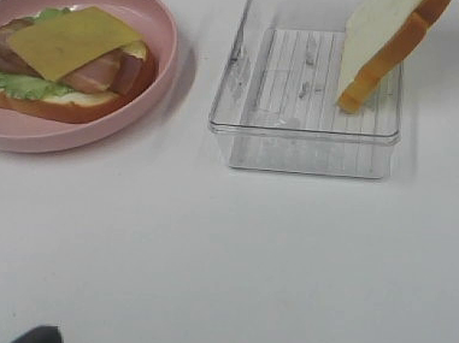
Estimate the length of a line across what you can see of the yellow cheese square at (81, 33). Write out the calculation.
Actual size: about 8.5 cm
Edge pixels: (26, 61), (114, 17)
Apparent size = sqrt((114 - 26)^2 + (61 - 17)^2) = 98 px
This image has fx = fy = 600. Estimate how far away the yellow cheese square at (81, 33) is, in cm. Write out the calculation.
Distance from the camera = focal length * actual size / apparent size = 600 * 8.5 / 98 = 52.0 cm
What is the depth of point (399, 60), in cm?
43.1
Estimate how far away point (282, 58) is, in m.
0.527
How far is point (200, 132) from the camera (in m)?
0.476
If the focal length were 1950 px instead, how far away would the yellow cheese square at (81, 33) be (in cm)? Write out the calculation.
Distance from the camera = focal length * actual size / apparent size = 1950 * 8.5 / 98 = 169.1 cm
